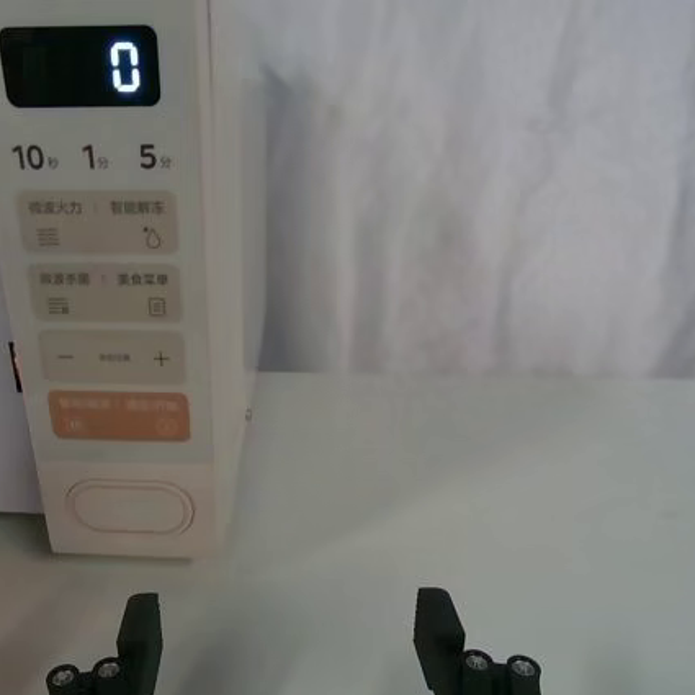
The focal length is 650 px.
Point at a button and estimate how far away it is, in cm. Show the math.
Location: (130, 509)
Edges: (67, 503), (193, 511)
Apparent size = √((193 - 67)² + (511 - 503)²) = 126 px
Actual size ≈ 5.7 cm
Distance = focal length × actual size / apparent size = 650 × 5.7 / 126 = 29.4 cm
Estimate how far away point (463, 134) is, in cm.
51.4
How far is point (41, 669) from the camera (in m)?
0.26
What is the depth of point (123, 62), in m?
0.21
